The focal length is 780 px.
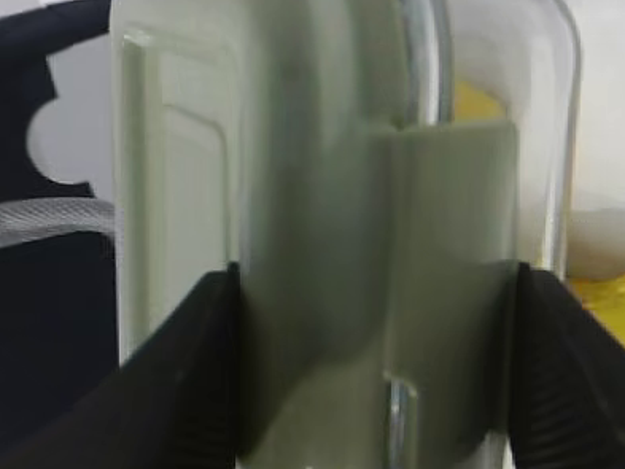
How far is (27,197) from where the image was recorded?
342 mm

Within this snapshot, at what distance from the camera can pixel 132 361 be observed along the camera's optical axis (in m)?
0.093

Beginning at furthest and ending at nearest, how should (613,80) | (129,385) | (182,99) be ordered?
(613,80)
(182,99)
(129,385)

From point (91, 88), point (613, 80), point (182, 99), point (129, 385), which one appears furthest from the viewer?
point (91, 88)

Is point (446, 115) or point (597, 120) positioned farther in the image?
point (597, 120)

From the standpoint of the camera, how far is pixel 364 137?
0.095m

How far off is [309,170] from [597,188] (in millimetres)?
203

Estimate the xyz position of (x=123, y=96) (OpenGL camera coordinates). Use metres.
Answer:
(-0.036, 0.027, -0.151)

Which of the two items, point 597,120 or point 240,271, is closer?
point 240,271

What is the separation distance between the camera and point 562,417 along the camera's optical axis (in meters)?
0.089

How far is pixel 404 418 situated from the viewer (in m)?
0.102

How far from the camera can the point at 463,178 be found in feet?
0.324

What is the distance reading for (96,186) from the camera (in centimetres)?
35.3

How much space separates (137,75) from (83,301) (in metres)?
0.208

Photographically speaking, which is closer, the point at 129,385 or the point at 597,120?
the point at 129,385

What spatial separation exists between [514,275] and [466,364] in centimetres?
1.5

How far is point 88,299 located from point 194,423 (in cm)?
26.0

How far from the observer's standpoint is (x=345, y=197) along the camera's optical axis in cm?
9.7

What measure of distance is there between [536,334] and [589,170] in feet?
0.631

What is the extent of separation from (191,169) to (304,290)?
0.040 meters

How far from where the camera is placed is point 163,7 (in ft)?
0.422

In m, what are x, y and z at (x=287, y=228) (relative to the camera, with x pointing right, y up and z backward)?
(-0.003, 0.001, -0.101)

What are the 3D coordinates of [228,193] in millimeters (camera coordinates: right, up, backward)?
(-12, 6, -118)
